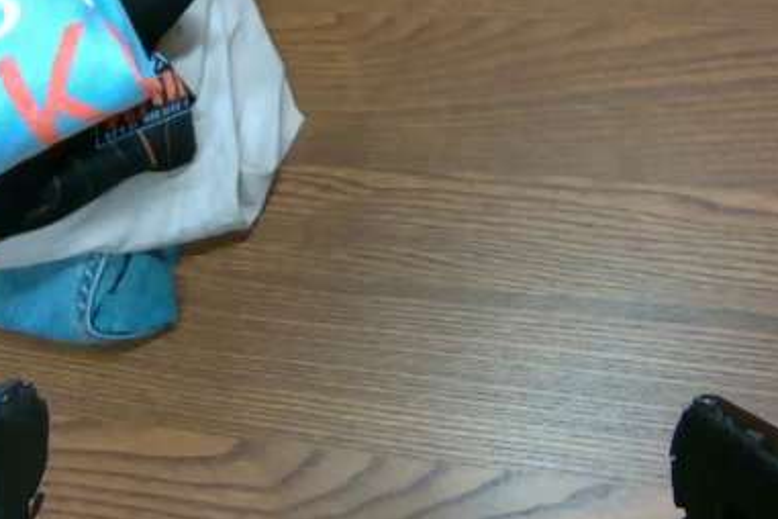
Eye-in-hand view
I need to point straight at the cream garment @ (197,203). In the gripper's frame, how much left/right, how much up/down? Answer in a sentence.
To line the gripper up with the cream garment @ (197,203) in its own frame, it should move 3.6 in to the left and 3.7 in down.

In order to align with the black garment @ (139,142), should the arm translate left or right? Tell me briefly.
Left, as far as I can tell.

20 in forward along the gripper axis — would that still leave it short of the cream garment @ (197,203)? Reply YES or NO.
NO.

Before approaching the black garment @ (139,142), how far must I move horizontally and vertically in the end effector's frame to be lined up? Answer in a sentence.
Move 4.4 in to the left and 2.1 in down.

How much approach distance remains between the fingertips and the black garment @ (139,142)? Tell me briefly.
Approx. 9.2 in.

